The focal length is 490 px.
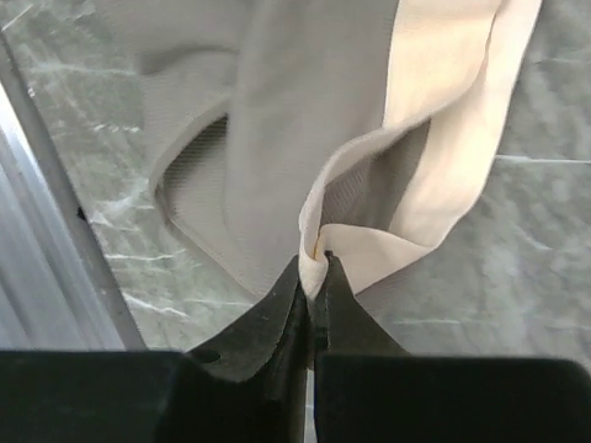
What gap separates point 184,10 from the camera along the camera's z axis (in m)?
0.192

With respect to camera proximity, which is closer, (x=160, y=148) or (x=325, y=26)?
(x=325, y=26)

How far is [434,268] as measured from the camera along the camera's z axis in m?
0.211

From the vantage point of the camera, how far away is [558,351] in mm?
212

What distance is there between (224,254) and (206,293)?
0.088 ft

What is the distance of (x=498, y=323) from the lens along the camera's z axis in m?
0.213

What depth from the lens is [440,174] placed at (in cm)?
17.8

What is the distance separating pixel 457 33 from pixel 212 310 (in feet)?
0.528

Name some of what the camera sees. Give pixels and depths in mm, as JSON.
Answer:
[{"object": "grey fabric", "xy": [286, 62], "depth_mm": 178}, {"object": "waistband", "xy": [361, 236], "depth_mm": 143}]

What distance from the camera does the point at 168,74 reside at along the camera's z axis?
20.4 cm

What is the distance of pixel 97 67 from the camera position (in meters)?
0.213

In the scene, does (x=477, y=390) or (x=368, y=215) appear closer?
(x=477, y=390)

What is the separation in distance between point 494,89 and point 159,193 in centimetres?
14.6

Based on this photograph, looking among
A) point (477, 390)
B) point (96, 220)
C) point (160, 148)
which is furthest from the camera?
point (96, 220)

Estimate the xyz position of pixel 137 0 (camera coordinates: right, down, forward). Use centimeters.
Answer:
(-6.4, -8.9, 19.7)

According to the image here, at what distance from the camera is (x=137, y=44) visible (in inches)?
7.96

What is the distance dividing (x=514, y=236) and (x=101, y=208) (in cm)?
18.6

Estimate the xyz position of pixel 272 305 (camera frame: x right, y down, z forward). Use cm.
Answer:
(-0.5, 1.7, 10.2)
